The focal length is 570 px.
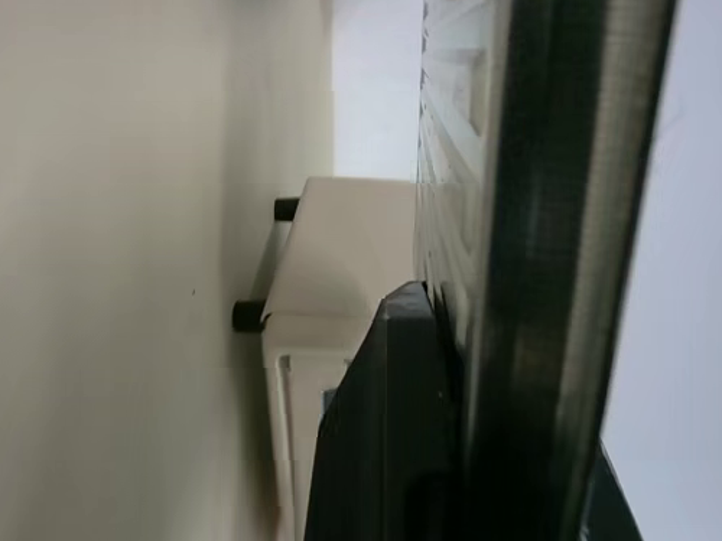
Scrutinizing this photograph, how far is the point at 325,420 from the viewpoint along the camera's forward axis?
66 mm

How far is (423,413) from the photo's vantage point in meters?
0.062

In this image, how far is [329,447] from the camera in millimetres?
64

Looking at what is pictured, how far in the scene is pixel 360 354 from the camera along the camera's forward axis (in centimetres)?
7.2
